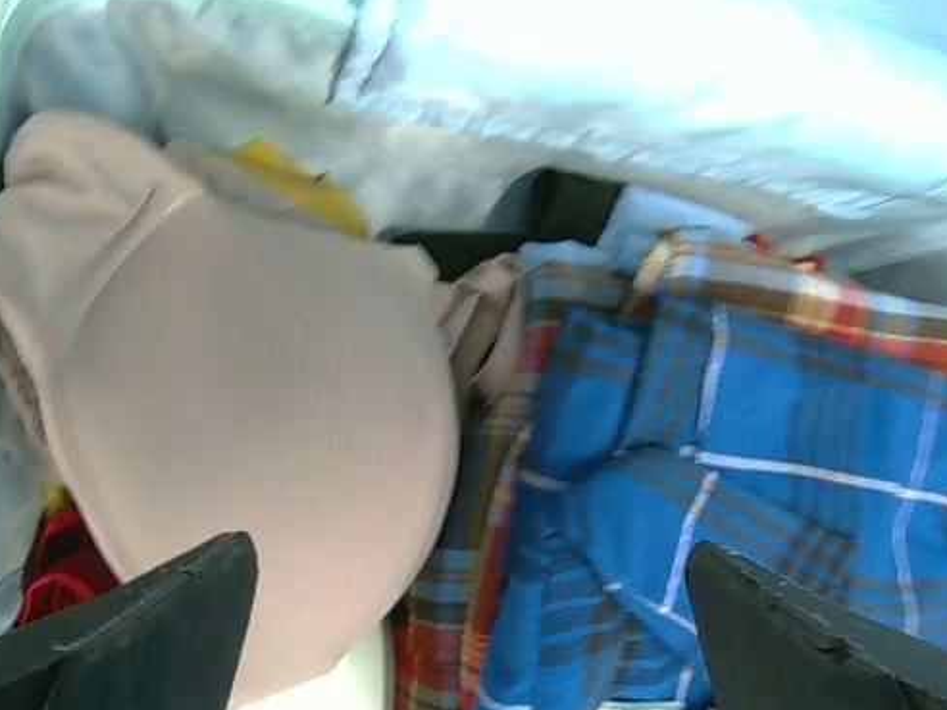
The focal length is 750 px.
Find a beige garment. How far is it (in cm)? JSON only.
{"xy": [230, 412], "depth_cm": 20.5}
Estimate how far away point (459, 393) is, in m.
0.284
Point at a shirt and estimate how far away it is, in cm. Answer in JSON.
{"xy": [768, 508], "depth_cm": 26.3}
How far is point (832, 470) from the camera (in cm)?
28.0
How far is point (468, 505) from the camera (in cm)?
27.4
